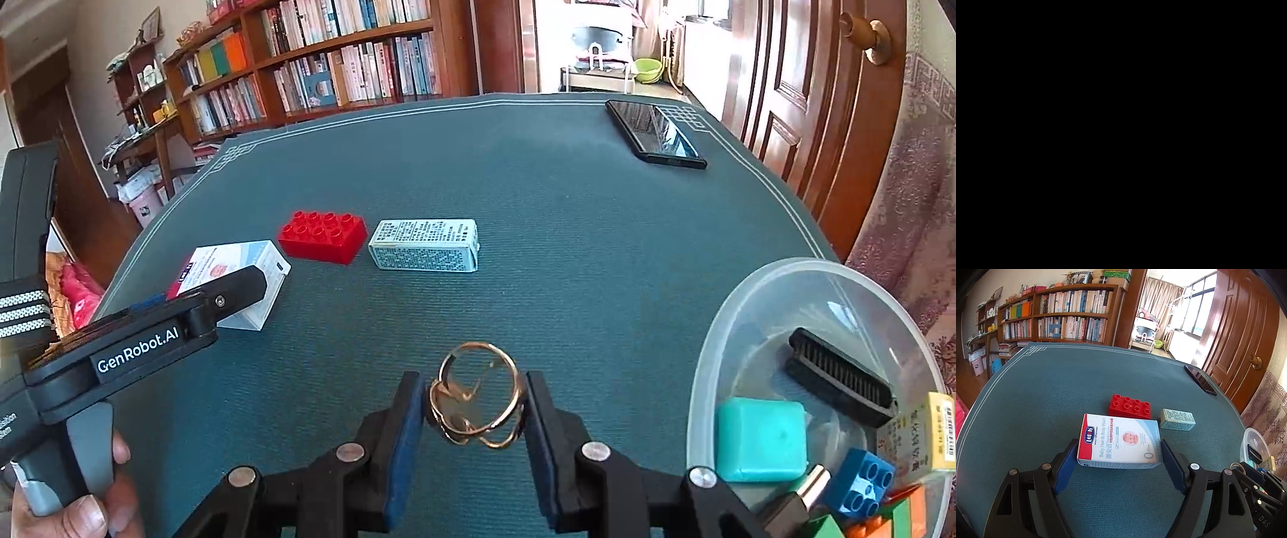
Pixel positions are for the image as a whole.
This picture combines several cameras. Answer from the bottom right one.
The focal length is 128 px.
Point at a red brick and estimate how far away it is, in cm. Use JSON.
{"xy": [1130, 406], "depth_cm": 19.1}
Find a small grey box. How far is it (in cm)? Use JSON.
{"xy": [1177, 419], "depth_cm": 18.8}
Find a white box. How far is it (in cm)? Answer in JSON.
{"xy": [1119, 442], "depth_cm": 10.6}
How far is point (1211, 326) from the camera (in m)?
0.779
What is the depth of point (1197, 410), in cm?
25.7
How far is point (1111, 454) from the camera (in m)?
0.097
